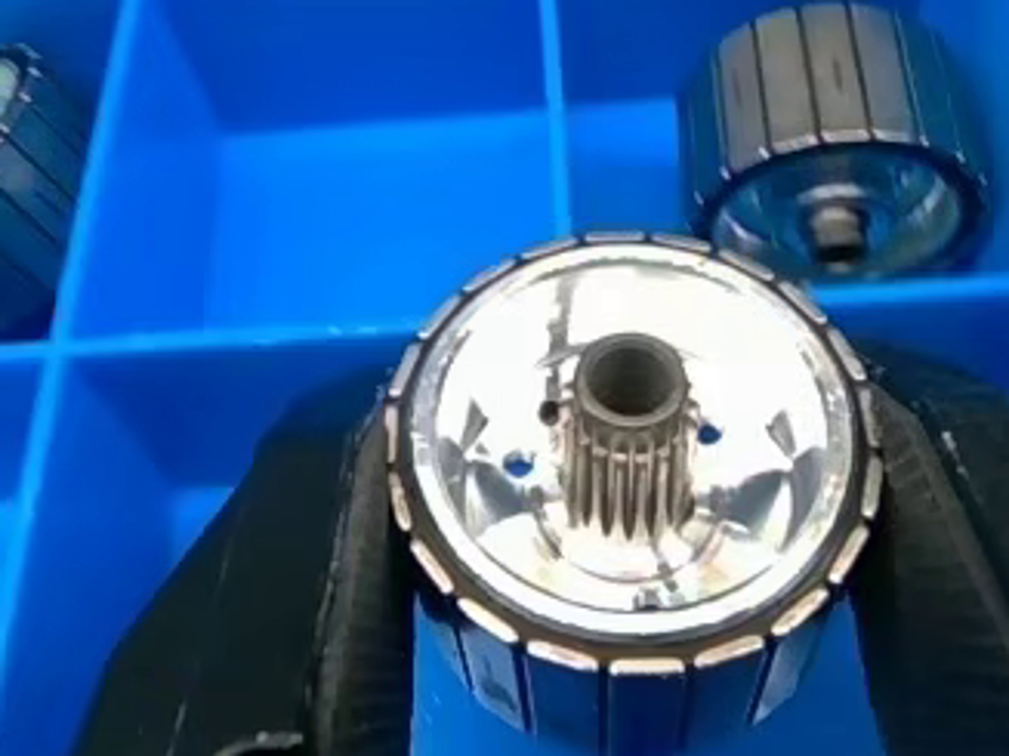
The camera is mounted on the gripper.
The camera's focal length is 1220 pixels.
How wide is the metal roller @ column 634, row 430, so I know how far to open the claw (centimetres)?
3.4 centimetres

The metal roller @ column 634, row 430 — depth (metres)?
0.082 metres

